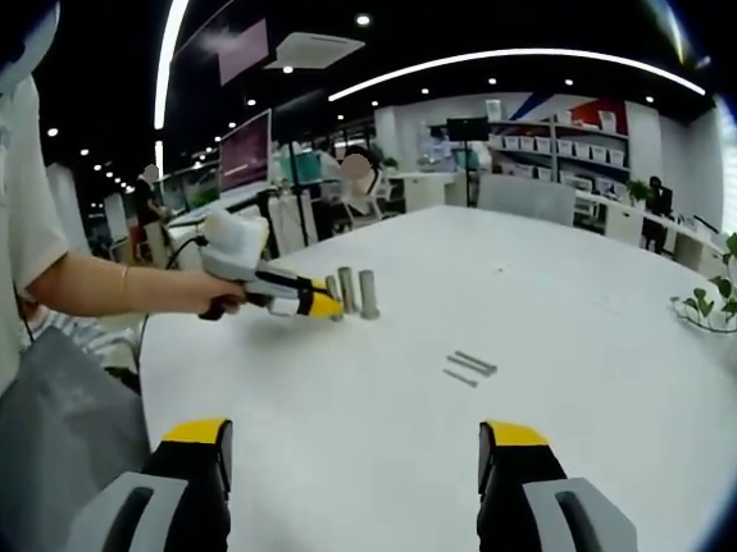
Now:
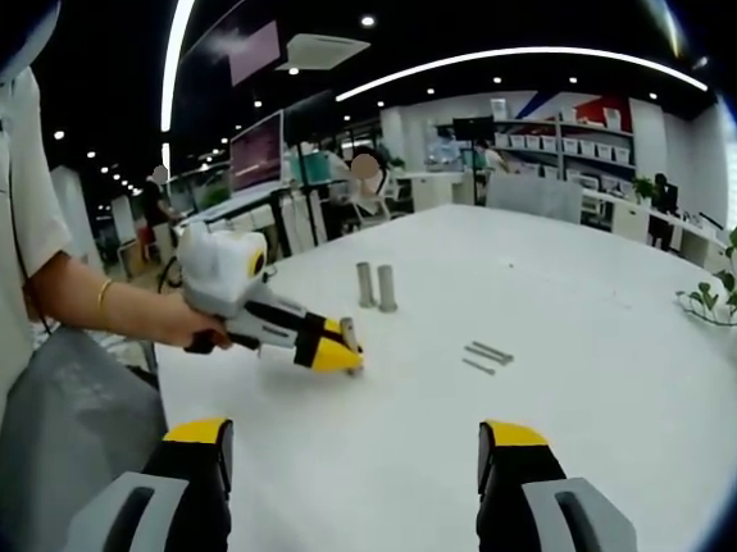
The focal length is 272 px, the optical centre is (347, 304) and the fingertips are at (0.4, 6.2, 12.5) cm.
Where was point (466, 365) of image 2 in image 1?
[447, 376]
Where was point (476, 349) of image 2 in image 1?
[458, 359]
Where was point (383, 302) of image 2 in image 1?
[365, 309]
